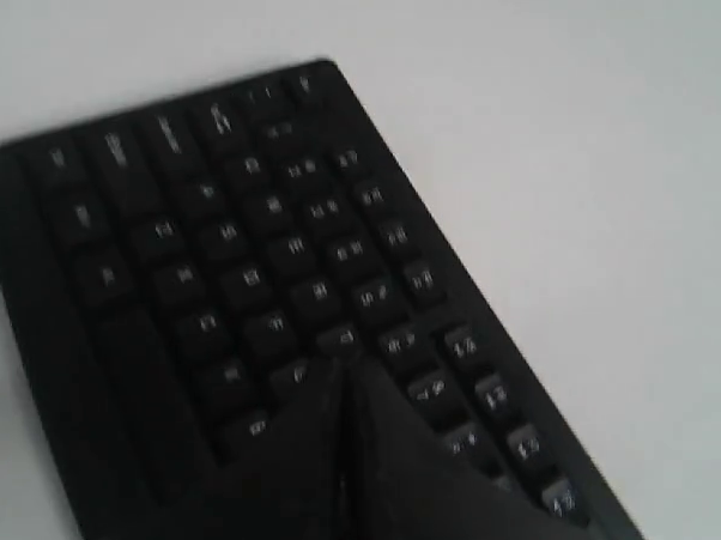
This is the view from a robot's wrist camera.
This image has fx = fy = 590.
What three-part shift, in the hand's frame, reaches the keyboard at pixel (198, 242) in mm? A rough figure will do.
left by 48; up by 10; forward by 90

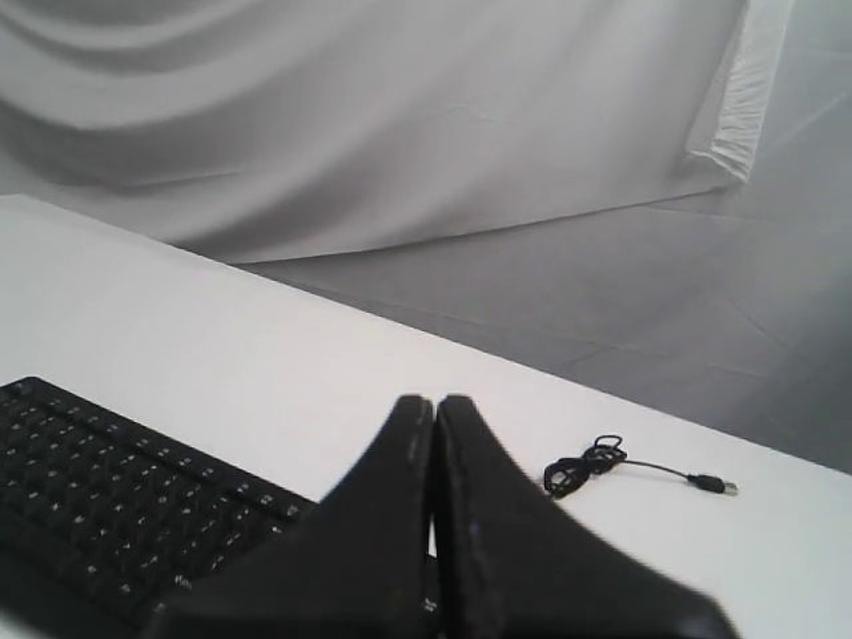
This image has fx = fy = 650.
What three-part shift, in the hand's frame, reaches the keyboard at pixel (120, 515) in mm? A rough figure will do.
left by 177; down by 184; forward by 218

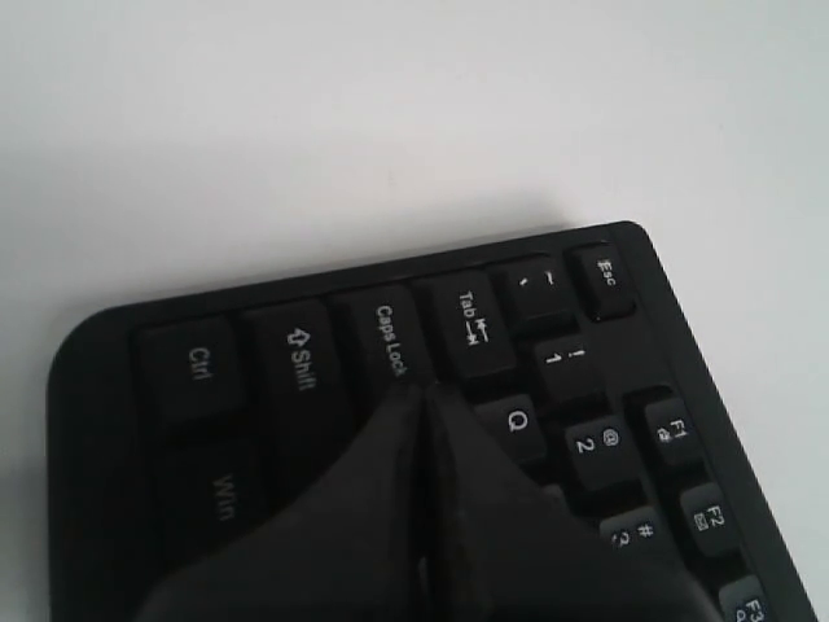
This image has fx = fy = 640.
What three-part shift, in the hand's frame, reaches the keyboard at pixel (202, 407) in mm? A rough figure will do.
left by 41; up by 10; forward by 4

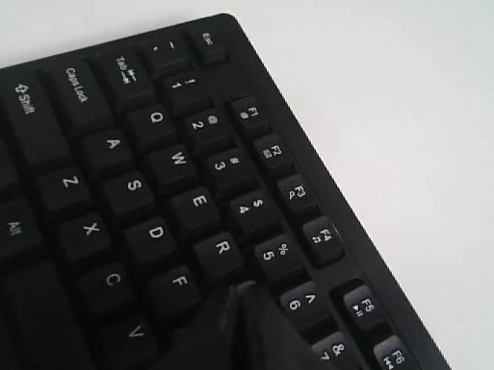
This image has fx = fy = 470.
What three-part shift, in the hand's frame, reaches the keyboard at pixel (112, 180) in mm? A rough figure will do.
left by 43; up by 25; forward by 60

